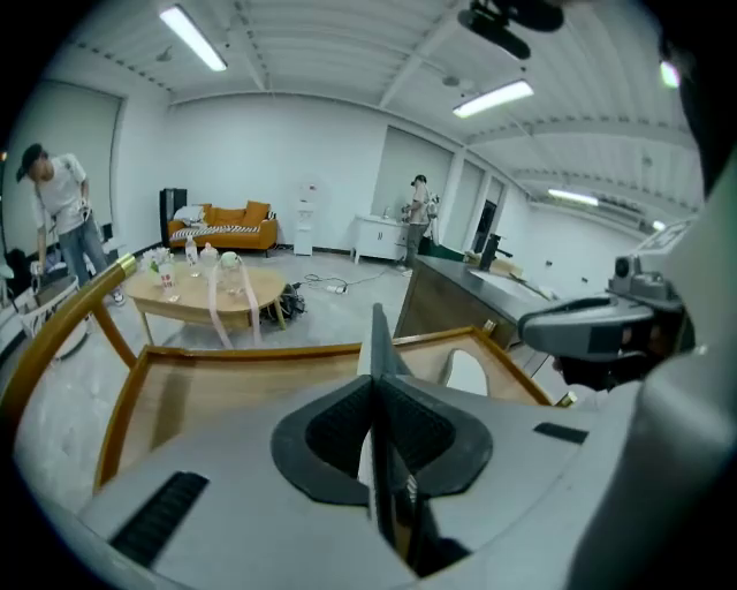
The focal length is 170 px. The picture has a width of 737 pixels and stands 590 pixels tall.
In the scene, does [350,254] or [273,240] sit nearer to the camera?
[273,240]

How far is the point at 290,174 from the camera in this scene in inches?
91.39

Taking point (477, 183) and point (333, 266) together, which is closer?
point (333, 266)

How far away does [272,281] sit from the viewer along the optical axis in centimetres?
85.6

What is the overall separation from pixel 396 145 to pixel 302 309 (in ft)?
10.453

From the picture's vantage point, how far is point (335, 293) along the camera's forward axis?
5.974ft

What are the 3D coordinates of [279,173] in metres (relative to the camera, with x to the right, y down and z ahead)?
(-1.491, -1.893, 2.259)

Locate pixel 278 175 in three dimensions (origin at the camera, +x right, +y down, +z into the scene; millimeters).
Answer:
(-1512, -1859, 2270)

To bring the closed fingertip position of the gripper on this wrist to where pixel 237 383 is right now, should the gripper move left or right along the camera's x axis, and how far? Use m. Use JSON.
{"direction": "left", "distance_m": 0.182}

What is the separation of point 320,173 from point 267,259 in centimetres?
161.5

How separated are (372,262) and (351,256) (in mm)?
402

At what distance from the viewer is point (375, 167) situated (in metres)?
2.601

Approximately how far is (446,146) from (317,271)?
3396 millimetres

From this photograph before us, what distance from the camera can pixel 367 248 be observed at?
9.285 feet

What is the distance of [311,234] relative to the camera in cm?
260.3

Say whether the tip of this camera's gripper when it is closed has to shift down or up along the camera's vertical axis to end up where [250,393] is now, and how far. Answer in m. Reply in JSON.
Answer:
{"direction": "down", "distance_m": 0.072}

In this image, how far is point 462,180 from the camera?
319.5 cm

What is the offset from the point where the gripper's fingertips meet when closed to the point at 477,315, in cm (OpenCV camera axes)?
(27.1, 0.8, 31.4)

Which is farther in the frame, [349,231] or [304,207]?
[349,231]

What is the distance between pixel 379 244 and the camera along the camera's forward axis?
2846mm

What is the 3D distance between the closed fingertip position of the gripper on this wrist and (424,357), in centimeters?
21.4

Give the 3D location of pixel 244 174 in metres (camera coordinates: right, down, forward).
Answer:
(-2.047, -1.881, 2.090)

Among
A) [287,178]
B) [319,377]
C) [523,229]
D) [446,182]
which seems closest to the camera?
[319,377]

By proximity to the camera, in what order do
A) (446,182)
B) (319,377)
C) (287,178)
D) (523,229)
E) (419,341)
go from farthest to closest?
(523,229), (446,182), (287,178), (419,341), (319,377)

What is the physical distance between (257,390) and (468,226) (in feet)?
15.354

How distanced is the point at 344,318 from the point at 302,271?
1079mm

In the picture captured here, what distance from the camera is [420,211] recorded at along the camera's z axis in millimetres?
2543
